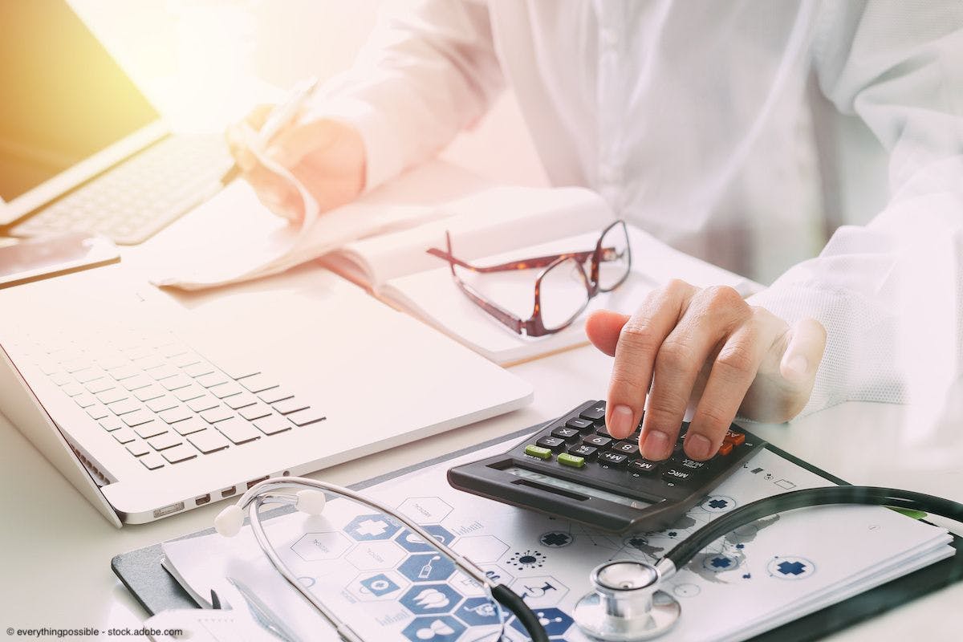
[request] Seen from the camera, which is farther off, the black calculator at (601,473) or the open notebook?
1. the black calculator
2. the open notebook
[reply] 2
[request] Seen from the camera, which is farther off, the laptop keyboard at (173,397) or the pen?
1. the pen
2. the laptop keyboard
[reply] 1
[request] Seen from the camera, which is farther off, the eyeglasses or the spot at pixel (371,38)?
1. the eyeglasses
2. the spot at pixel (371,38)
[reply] 2
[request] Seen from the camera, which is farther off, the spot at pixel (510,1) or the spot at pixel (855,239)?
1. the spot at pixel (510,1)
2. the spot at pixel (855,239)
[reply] 1
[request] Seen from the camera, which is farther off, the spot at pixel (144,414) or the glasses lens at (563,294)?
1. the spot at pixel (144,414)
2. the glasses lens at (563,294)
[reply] 2
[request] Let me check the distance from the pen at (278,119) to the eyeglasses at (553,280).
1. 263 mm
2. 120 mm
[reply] 1
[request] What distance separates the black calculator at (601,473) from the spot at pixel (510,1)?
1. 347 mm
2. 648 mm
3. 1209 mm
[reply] 2
